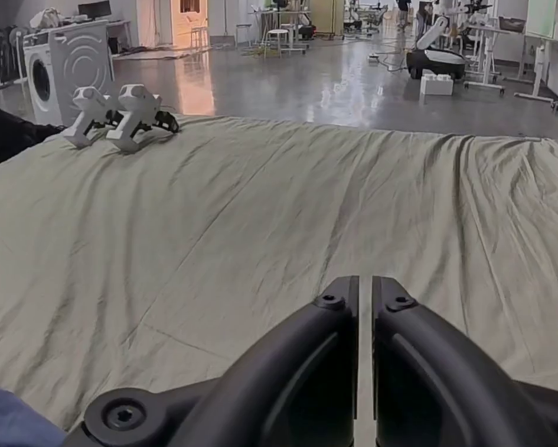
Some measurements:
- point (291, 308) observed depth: 44.0cm
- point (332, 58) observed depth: 481.3cm
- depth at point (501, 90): 295.8cm
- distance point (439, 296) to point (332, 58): 518.7cm
